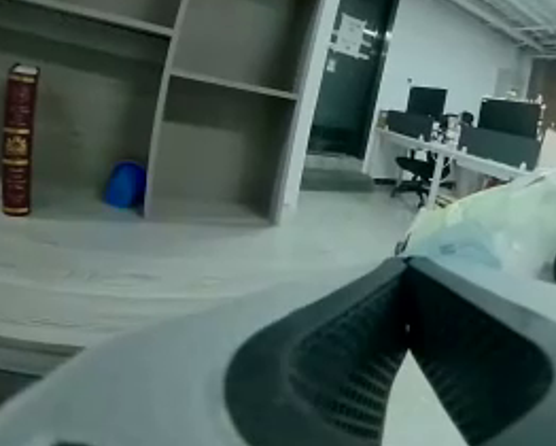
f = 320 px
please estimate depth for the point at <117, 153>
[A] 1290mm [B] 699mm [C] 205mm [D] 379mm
[B]
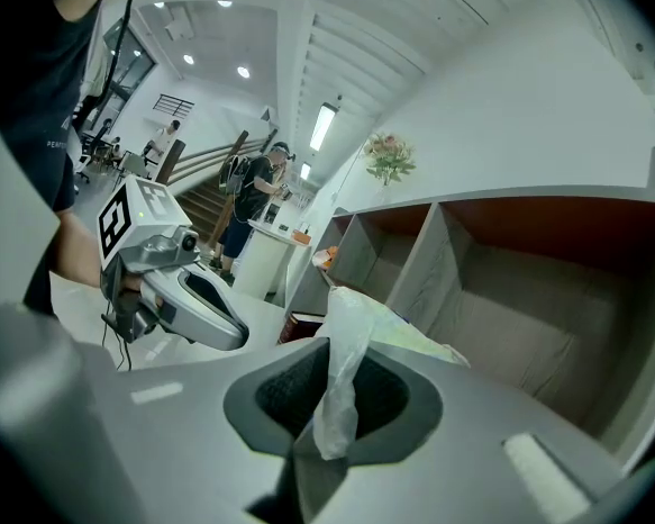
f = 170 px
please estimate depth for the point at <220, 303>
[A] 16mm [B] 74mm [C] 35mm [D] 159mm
[D]
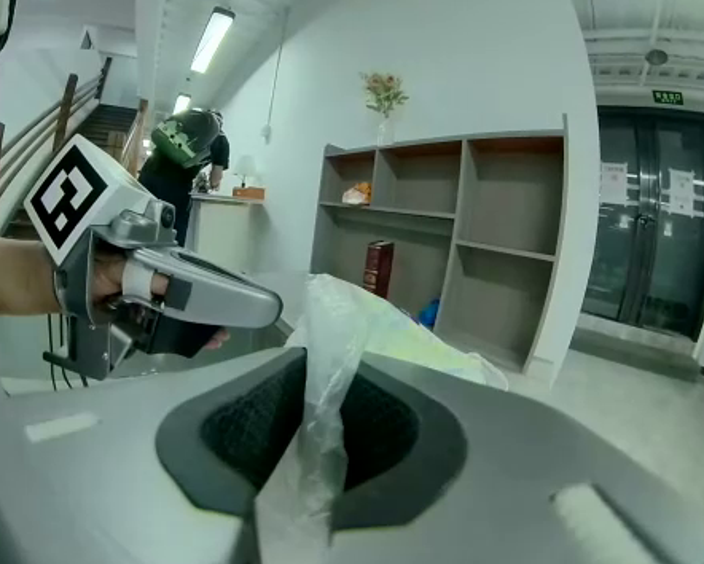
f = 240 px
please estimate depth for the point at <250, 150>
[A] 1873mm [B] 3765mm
[A]
